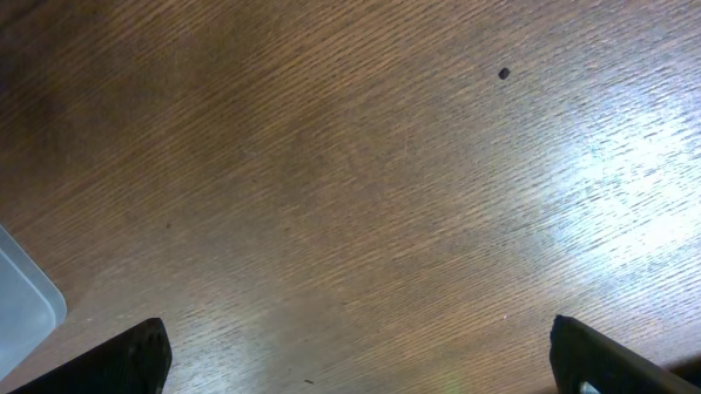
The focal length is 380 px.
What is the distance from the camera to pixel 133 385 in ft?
0.27

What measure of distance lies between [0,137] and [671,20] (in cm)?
31.1

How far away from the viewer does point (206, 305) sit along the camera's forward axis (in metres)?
0.21

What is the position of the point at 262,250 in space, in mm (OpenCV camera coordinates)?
(-46, 28, 200)

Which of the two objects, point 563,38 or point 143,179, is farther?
point 143,179

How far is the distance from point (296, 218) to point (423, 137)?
0.07m

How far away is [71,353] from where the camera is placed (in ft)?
0.76

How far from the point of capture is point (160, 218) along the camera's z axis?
0.20m

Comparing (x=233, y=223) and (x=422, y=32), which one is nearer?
(x=422, y=32)

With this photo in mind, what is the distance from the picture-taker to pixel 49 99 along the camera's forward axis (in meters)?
0.18

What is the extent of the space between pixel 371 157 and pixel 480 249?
0.237 ft

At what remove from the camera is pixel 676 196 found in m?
0.18

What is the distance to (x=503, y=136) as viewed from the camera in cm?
17.3

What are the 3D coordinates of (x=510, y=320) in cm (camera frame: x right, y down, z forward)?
(8.6, 6.7, 20.3)

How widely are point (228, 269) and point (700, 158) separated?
0.23m

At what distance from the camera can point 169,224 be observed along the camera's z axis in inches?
7.83

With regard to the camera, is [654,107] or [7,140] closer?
[654,107]

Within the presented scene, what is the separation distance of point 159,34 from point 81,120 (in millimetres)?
59

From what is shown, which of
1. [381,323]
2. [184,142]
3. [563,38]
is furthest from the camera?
[381,323]

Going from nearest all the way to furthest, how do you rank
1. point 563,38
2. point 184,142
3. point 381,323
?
point 563,38, point 184,142, point 381,323

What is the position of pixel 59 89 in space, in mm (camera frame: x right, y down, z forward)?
(-139, -51, 180)

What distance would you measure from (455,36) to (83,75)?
6.70 inches

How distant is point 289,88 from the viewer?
17.3 cm
